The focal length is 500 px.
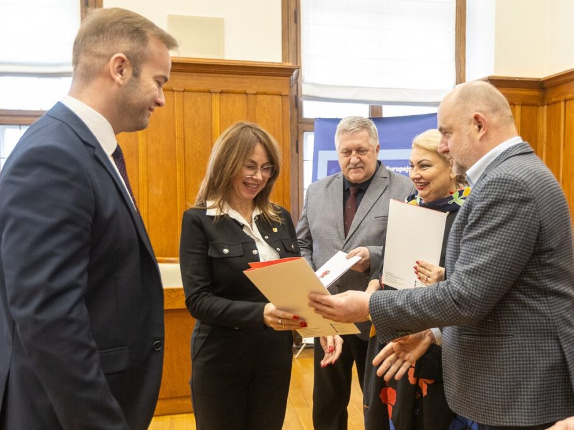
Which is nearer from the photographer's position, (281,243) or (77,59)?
(77,59)

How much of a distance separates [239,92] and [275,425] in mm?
3563

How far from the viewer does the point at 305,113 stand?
547 cm

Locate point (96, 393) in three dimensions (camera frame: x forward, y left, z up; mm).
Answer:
(997, 380, -356)

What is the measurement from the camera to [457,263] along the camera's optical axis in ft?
4.61

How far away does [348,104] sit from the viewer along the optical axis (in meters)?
5.63

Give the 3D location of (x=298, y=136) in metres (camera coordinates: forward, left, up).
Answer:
(5.41, -0.13, 0.85)

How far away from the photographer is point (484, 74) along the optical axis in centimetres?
548

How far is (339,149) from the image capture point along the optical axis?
8.75 ft

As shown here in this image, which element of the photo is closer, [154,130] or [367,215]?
[367,215]

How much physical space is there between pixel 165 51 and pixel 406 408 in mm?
1512

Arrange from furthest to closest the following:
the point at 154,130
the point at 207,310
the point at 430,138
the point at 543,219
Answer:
the point at 154,130 → the point at 430,138 → the point at 207,310 → the point at 543,219

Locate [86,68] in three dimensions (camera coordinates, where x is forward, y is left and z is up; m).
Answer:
(1.16, 0.46, 0.34)

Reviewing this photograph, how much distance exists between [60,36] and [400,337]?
15.0 feet

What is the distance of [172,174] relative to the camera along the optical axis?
15.5 ft

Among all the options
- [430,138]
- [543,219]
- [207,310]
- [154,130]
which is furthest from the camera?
[154,130]

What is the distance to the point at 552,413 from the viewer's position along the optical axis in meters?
1.34

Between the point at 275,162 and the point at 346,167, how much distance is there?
2.46 ft

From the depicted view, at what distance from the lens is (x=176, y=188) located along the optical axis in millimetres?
4758

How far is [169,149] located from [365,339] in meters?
3.00

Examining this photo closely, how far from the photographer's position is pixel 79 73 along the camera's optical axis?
1.17 m

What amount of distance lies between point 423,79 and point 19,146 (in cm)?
513
